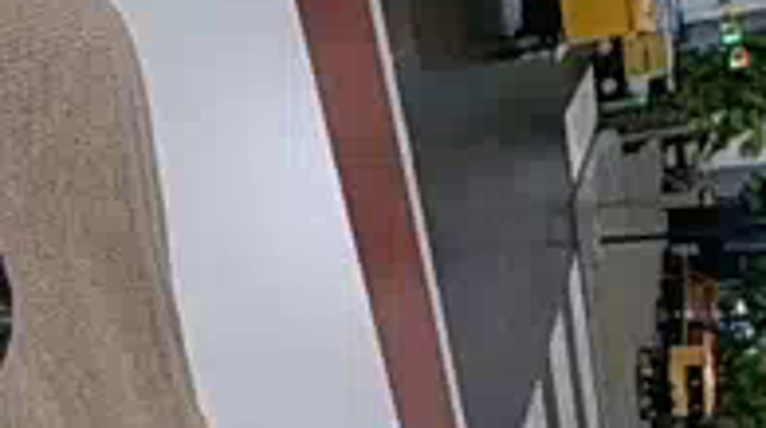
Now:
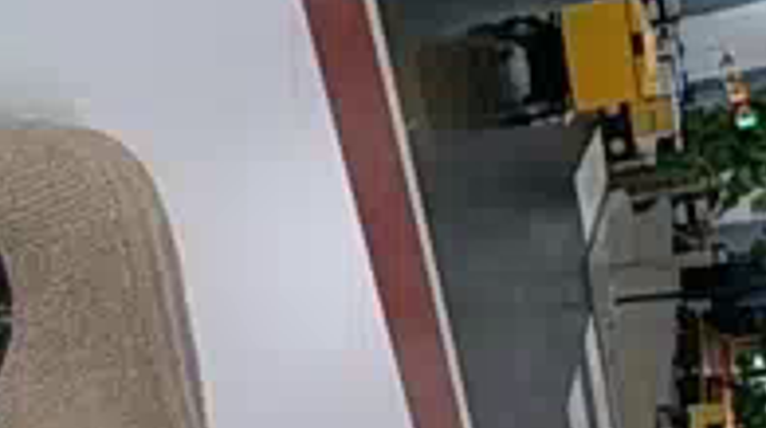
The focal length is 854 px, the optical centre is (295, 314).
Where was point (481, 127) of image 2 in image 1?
[467, 62]
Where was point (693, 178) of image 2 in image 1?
[683, 119]
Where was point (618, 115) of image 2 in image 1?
[611, 53]
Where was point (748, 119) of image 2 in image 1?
[741, 61]
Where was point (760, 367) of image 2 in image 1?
[741, 312]
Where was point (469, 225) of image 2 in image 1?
[455, 158]
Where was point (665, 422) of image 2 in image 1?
[646, 363]
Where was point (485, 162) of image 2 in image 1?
[473, 95]
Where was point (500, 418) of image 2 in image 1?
[481, 352]
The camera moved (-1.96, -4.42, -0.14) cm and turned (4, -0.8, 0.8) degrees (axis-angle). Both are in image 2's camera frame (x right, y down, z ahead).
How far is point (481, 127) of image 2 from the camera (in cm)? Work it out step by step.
In image 1: (467, 62)
Lens distortion: small
With the camera's turn undone = (467, 62) rotated by (-4, 0.8, -0.8) degrees = (473, 123)
Parallax in x = 473 - 481 = -8 px, too small to triangulate
Estimated depth ≈ 421.6 cm
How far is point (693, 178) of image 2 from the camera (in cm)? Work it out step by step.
In image 1: (683, 119)
Lens distortion: small
With the camera's turn undone = (683, 119) rotated by (-4, 0.8, -0.8) degrees = (690, 174)
Parallax in y = 174 - 178 = -4 px, too small to triangulate
Estimated depth ≈ 816.6 cm
